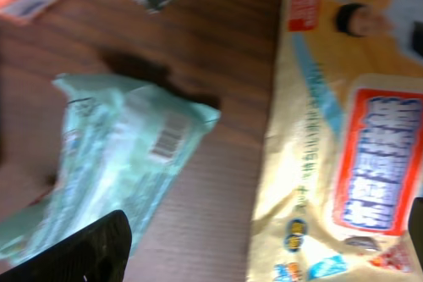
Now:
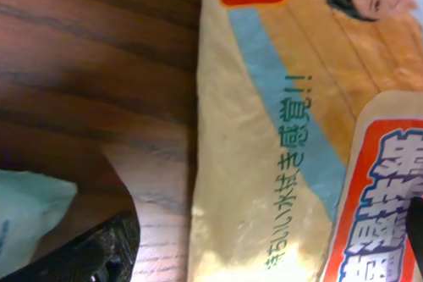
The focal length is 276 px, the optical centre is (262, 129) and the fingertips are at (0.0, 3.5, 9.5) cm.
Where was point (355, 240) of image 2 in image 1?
[360, 165]
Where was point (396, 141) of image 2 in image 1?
[380, 103]
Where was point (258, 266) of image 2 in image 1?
[298, 166]
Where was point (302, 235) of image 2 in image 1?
[325, 152]
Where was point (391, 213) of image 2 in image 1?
[388, 155]
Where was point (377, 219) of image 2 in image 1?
[377, 156]
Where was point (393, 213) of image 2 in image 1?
[390, 156]
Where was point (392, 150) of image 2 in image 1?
[379, 109]
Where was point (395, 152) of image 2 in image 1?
[381, 111]
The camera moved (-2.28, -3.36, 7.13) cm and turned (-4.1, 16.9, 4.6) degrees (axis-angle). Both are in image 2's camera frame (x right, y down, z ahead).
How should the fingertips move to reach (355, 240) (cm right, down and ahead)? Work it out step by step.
Match in image 1: (360, 165)
Lens distortion: small
With the camera's turn undone = (360, 165) rotated by (4.1, -16.9, -4.6) degrees = (276, 139)
Shift in y = 139 - 240 = -101 px
Pixels from centre = 139 - 129 = 10 px
Depth = (focal length × move down - pixels from centre × move ahead) / shift = (276 × (-3.36) - 10 × 7.13) / (-101) = (-927.36 - 71.3) / (-101) = -998.66 / (-101) = 9.9 cm
Right of the camera = (x - centre x) × depth / focal length = (355 - 262) × 9.9 / 276 = 3.3 cm
Down from the camera = (y - centre y) × depth / focal length = (240 - 129) × 9.9 / 276 = 4.0 cm
From the fingertips = (right, down, depth) - fingertips = (3.3, 4.0, 9.9) - (0.0, 3.5, 9.5) = (3.3, 0.5, 0.4) cm
If I closed now, would that point be between the fingertips? maybe
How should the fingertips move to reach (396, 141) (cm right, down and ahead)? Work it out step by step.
Match in image 1: (380, 103)
Lens distortion: small
With the camera's turn undone = (380, 103) rotated by (4.1, -16.9, -4.6) degrees = (290, 80)
Shift in x = 290 - 396 = -106 px
Pixels from centre = 290 - 262 = 28 px
Depth = (focal length × move right - pixels from centre × move ahead) / shift = (276 × (-2.28) - 28 × 7.13) / (-106) = (-629.28 - 199.64) / (-106) = -828.92 / (-106) = 7.8 cm
Right of the camera = (x - centre x) × depth / focal length = (396 - 262) × 7.8 / 276 = 3.8 cm
Down from the camera = (y - centre y) × depth / focal length = (141 - 129) × 7.8 / 276 = 0.3 cm
From the fingertips = (right, down, depth) - fingertips = (3.8, 0.3, 7.8) - (0.0, 3.5, 9.5) = (3.8, -3.2, -1.7) cm
If I closed now, would that point be between the fingertips? no
